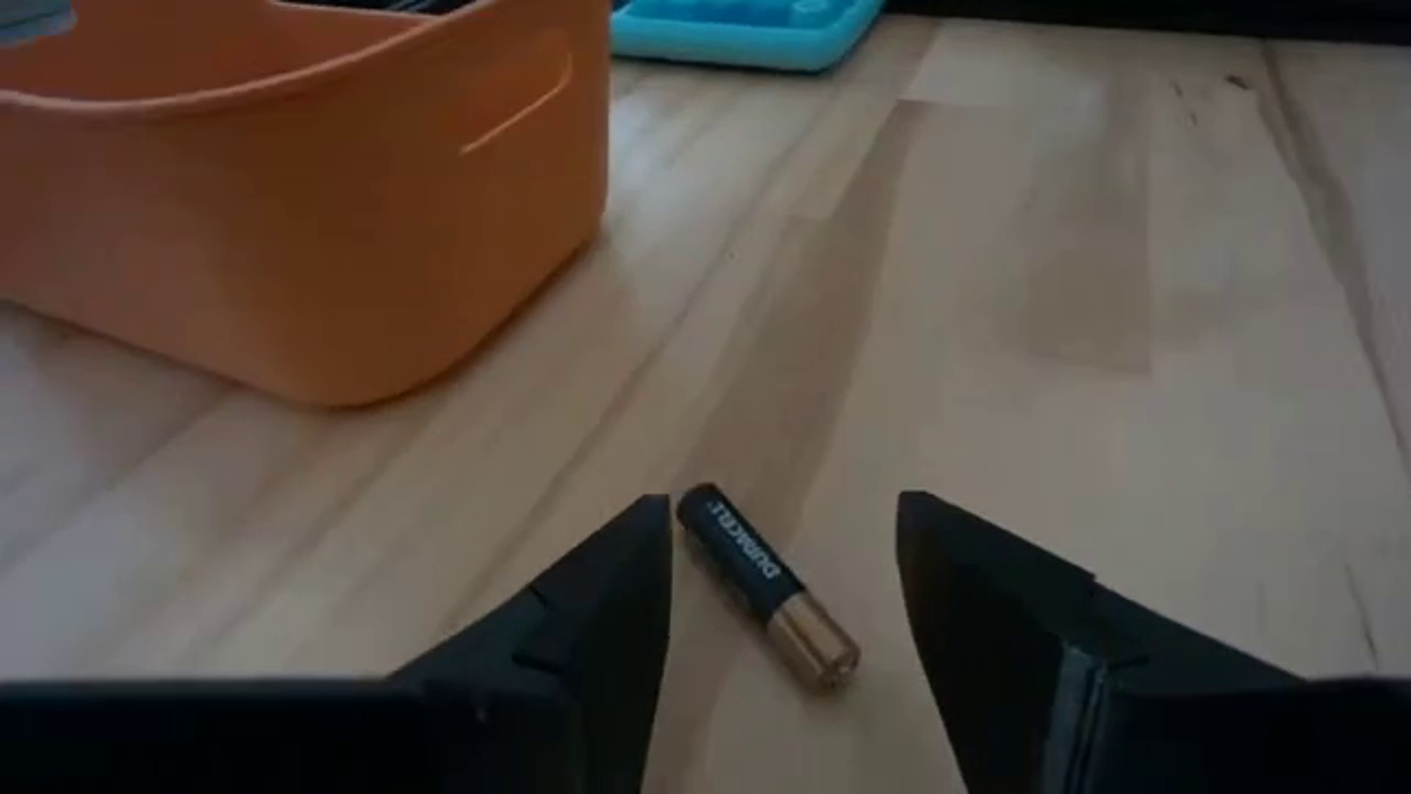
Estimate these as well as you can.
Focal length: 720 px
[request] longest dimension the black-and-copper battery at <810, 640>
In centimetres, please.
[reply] 4.4 centimetres.
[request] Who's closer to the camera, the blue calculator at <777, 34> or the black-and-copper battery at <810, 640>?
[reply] The black-and-copper battery.
